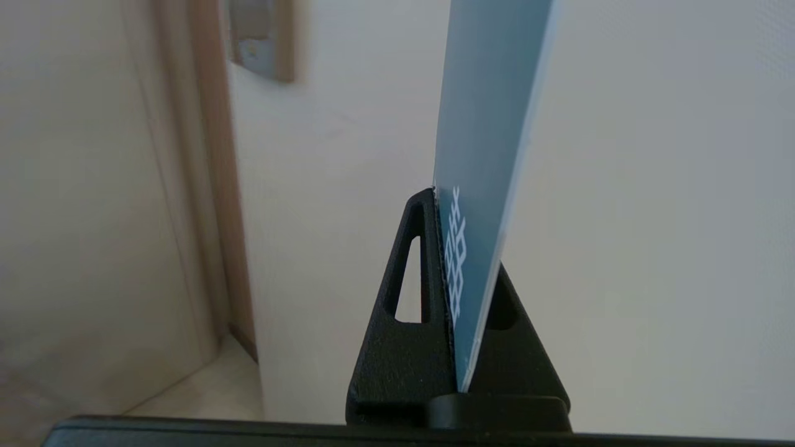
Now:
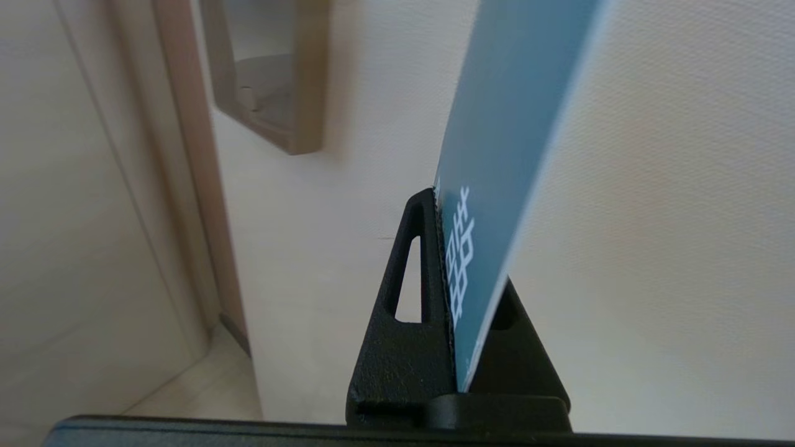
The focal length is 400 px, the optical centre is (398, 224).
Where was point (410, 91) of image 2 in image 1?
[330, 22]
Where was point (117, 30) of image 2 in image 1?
[166, 63]
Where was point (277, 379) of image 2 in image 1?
[272, 330]
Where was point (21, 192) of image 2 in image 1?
[85, 179]
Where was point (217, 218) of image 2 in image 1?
[231, 220]
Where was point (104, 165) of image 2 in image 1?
[146, 164]
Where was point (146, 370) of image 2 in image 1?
[161, 366]
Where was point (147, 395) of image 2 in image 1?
[159, 393]
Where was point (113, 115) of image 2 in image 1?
[156, 125]
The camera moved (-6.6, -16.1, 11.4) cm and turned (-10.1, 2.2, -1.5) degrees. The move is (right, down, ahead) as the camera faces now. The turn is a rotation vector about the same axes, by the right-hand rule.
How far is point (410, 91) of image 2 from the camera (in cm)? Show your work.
Same point in image 1: (330, 22)
Lens distortion: small
Corrected for the turn = (330, 22) rotated by (10.1, -2.2, 1.5) degrees = (312, -81)
Parallax in y = -81 - 91 = -172 px
Pixels from centre = -81 - 224 = -305 px
Depth = (focal length * move down - pixels from centre * move ahead) / parallax = (400 * (-16.1) - (-305) * 11.4) / (-172) = (-6440 - (-3477)) / (-172) = -2963 / (-172) = 17.2 cm
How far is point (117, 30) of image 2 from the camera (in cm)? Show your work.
Same point in image 1: (166, 63)
Lens distortion: small
Corrected for the turn = (166, 63) rotated by (10.1, -2.2, 1.5) degrees = (127, -39)
Parallax in y = -39 - 30 = -69 px
Pixels from centre = -39 - 224 = -263 px
Depth = (focal length * move down - pixels from centre * move ahead) / parallax = (400 * (-16.1) - (-263) * 11.4) / (-69) = (-6440 - (-2998.2)) / (-69) = -3441.8 / (-69) = 49.9 cm
